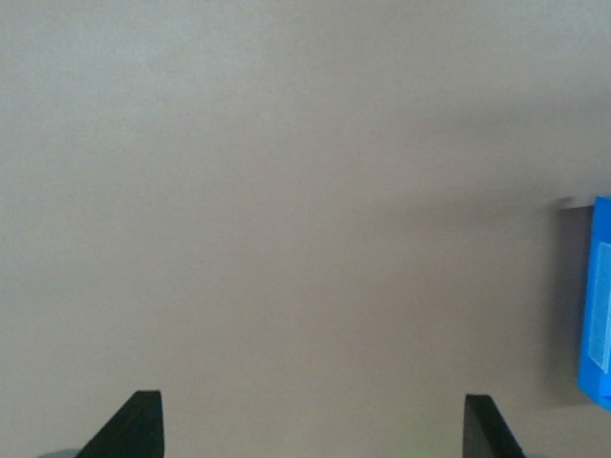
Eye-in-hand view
**The surface at x=73, y=277 or the surface at x=503, y=40: which one is nearer the camera?**
the surface at x=503, y=40

**What's the 3D distance the surface at x=283, y=64 to the surface at x=503, y=40?**
23.0 centimeters

**distance camera the surface at x=232, y=110**
55.4 centimeters

**Give the 3D distance separating the surface at x=327, y=82 and the surface at x=232, y=110.**
10.5 centimeters

**Checking: how far is the surface at x=575, y=265 from the surface at x=73, y=277?**
59.0 centimeters

